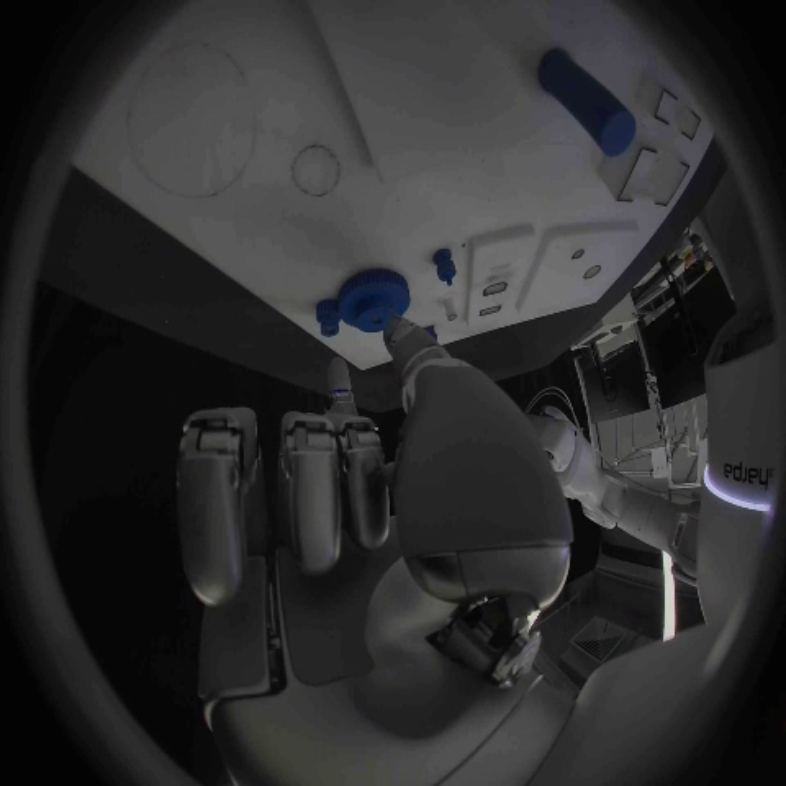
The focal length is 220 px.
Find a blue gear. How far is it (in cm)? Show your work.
Location: (367, 302)
Edges: (340, 305), (408, 296)
Size in the image = √((408 − 340)² + (305 − 296)²) = 69 px
Real size ≈ 5.5 cm
Distance = focal length × real size / size in the image = 220 × 5.5 / 69 = 17.5 cm
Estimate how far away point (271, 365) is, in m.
0.269
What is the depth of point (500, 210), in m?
0.115
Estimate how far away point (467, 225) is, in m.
0.126
